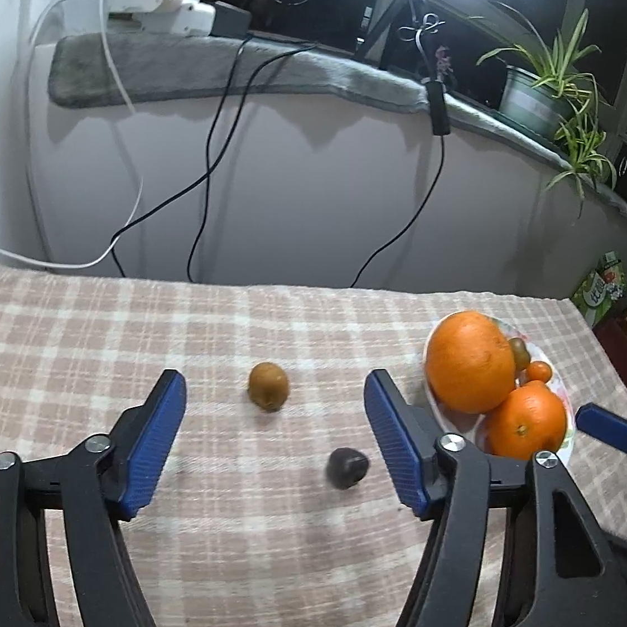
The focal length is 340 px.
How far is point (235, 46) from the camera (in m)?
0.286
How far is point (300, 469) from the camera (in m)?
0.192
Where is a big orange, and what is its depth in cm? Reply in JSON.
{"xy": [469, 365], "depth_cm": 18.6}
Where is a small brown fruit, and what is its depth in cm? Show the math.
Pixel: (268, 382)
Edges: (248, 387), (289, 387)
Apparent span = 289 − 248 = 41 px
True span ≈ 2.6 cm
Depth = focal length × true span / apparent span = 340 × 2.6 / 41 = 21.6 cm
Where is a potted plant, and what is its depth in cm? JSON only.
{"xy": [540, 98], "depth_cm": 38.7}
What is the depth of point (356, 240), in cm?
48.6
